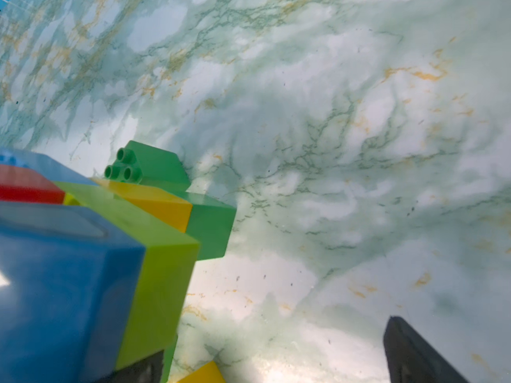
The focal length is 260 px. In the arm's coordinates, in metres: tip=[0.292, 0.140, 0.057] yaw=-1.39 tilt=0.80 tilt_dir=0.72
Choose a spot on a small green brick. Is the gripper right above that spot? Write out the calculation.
Small green brick: pixel (147, 165)
Where the gripper would land: (312, 306)
Offset right in the picture ≈ -0.099 m
Offset up in the picture ≈ 0.075 m
Picture right, in the arm's axes = (cos(yaw), sin(yaw)) = (cos(-1.39), sin(-1.39)) = (0.180, -0.984)
Picture up, in the arm's axes = (-sin(yaw), cos(yaw)) = (0.984, 0.180)
Move = offset right × picture right + offset up × picture up = -0.099 × (0.180, -0.984) + 0.075 × (0.984, 0.180) = (0.056, 0.111) m
Goal = tip + move = (0.292, 0.140) + (0.056, 0.111) = (0.348, 0.251) m
Distance to move = √(0.056² + 0.111²) = 0.124 m
Lined up (within 0.02 m)? 0.124 ≥ 0.02, so no
